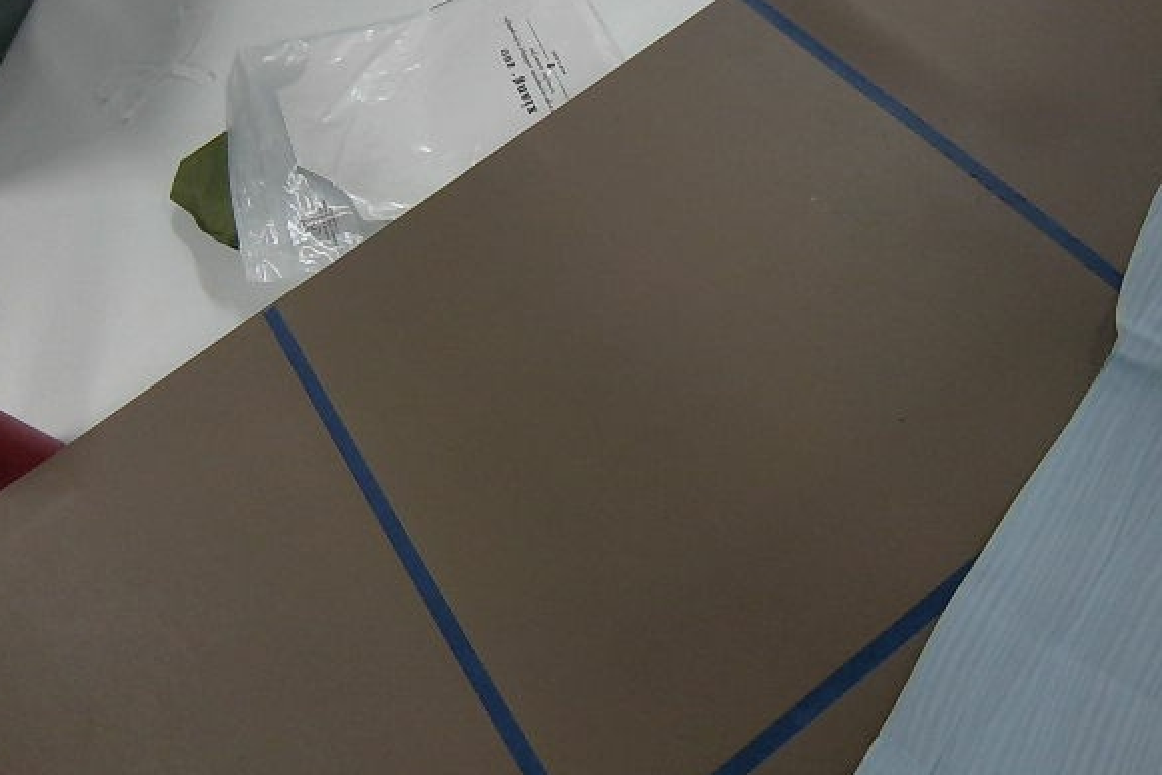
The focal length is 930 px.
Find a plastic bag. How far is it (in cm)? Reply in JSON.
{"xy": [353, 125], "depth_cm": 81.9}
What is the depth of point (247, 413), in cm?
59.0
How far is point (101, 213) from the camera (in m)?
0.854
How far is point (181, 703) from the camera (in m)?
0.507
